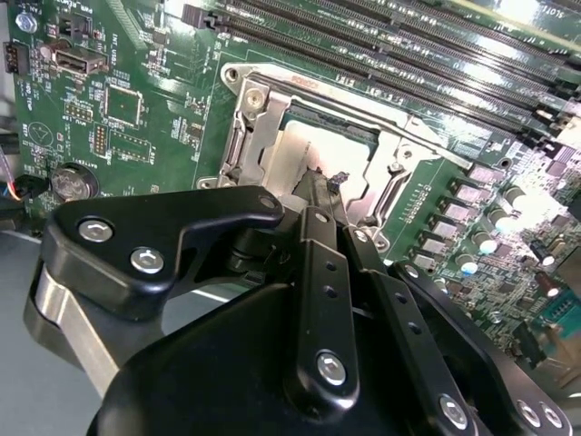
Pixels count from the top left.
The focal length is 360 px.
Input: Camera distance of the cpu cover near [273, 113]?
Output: 151 mm
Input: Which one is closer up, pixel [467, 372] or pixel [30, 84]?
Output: pixel [467, 372]
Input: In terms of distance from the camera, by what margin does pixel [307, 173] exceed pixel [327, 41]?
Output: 22 mm
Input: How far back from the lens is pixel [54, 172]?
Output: 179 mm
